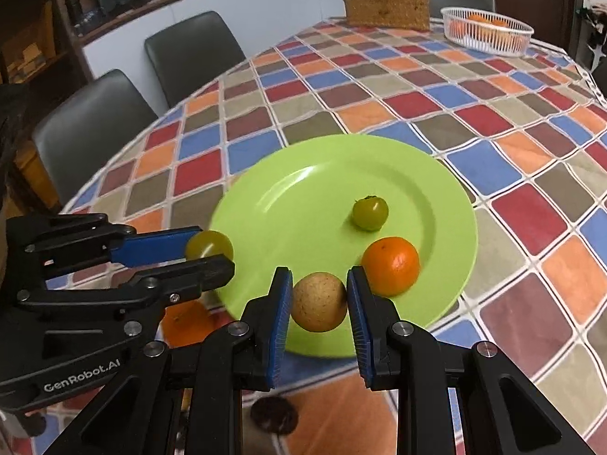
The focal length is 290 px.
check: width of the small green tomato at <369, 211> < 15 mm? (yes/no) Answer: no
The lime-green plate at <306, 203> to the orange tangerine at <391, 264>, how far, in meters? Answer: 0.112 m
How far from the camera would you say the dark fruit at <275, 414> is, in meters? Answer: 0.124 m
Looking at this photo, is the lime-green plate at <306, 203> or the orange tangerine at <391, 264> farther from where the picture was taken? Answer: the lime-green plate
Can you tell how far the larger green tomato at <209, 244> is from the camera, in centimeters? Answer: 14.6 cm
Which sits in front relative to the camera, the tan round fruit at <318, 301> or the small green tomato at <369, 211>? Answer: the tan round fruit
